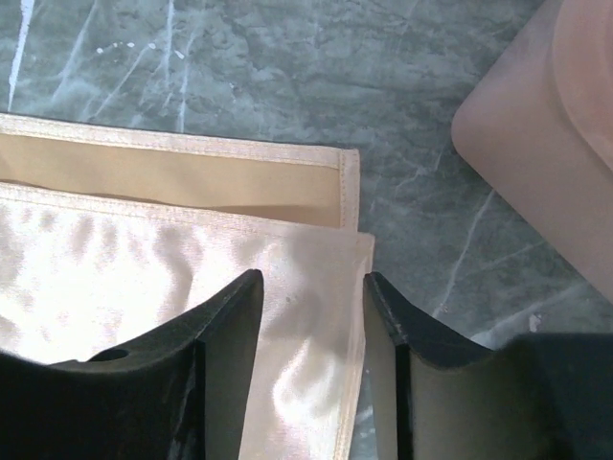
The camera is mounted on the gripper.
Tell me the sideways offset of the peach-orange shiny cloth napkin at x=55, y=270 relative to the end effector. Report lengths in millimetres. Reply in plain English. Measured left/right from the fingertips, the peach-orange shiny cloth napkin at x=55, y=270 sits 114 mm to the left.
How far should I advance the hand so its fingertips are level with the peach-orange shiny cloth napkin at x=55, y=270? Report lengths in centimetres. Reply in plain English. The remaining forward travel before the fingers are even with the peach-orange shiny cloth napkin at x=55, y=270 is 2 cm.
